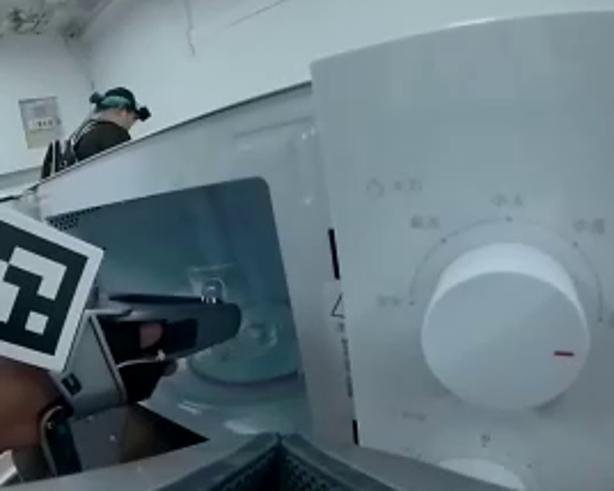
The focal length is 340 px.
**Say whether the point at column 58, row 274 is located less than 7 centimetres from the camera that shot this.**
no

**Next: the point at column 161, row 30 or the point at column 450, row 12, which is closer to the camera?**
point at column 450, row 12

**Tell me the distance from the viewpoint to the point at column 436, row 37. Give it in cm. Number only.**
8

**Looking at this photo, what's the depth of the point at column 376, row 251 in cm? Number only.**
9

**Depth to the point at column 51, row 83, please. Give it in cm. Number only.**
319

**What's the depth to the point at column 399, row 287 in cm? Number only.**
9

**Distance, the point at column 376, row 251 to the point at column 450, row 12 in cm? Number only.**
234

